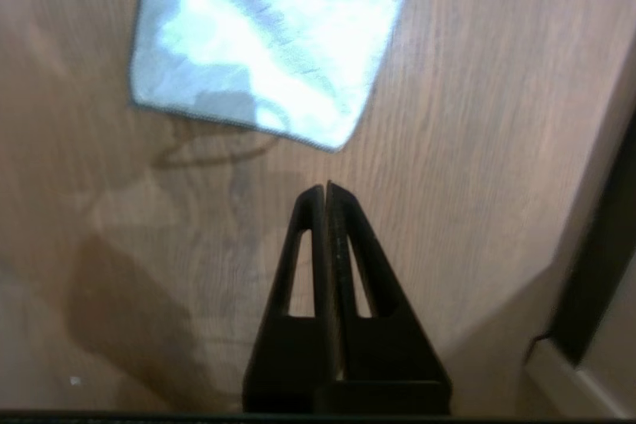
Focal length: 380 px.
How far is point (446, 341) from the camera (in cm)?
48.4
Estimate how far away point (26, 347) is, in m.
0.398
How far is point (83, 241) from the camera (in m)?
0.353
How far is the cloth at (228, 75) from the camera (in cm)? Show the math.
Real size ~ 19.2 cm
Opposite edges: (131, 75), (375, 75)
Size in pixels = 375 - 131 = 244 px
Depth = focal length * real size / size in pixels = 380 * 19.2 / 244 = 29.9 cm
